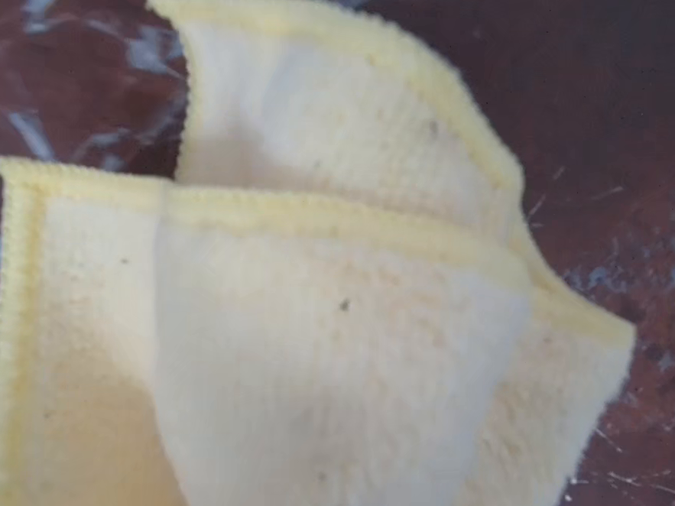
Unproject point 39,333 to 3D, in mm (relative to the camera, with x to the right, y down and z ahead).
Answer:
(-56, 14, 91)

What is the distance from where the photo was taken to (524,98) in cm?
14.2

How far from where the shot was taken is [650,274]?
155 mm

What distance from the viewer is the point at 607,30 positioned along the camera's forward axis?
146mm

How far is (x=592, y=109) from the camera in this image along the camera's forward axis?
5.77 inches

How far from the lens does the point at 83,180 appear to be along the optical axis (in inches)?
3.87

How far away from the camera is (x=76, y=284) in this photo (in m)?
0.094

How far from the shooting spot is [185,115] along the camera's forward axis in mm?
123

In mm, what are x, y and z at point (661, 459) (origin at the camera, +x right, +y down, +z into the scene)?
(101, 61, 162)

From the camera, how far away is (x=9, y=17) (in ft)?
0.372

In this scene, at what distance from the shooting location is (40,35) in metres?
0.115

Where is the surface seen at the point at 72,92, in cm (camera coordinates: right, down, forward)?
(-6.0, -3.3, 11.7)

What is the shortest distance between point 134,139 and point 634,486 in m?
0.172
